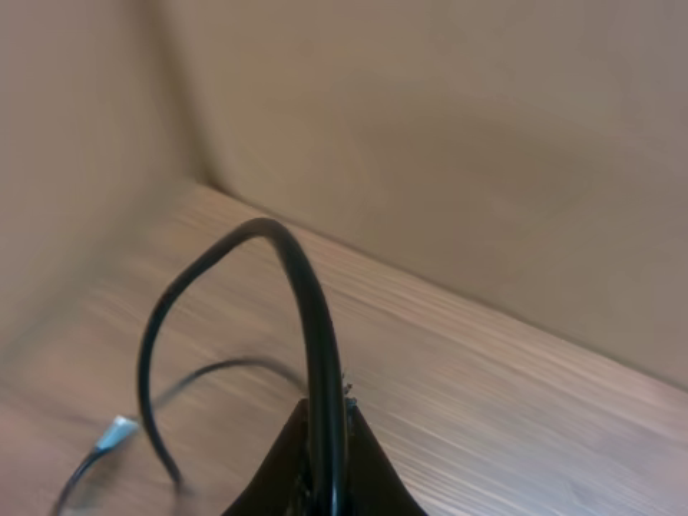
estimated depth of the spot at pixel (136, 397)	42 centimeters
the spot at pixel (283, 149) camera range	43 centimeters
the spot at pixel (271, 168) z distance from camera	46 centimeters
deeper of the spot at pixel (463, 205) and the spot at pixel (360, 221)	The spot at pixel (360, 221)
depth of the spot at pixel (402, 75)	31 centimeters
the spot at pixel (235, 334) depth (from camera)	45 centimeters
direct distance the spot at pixel (271, 168)–the spot at pixel (283, 149)	4 centimeters
distance between the spot at pixel (463, 205) and the spot at pixel (136, 397)	33 centimeters
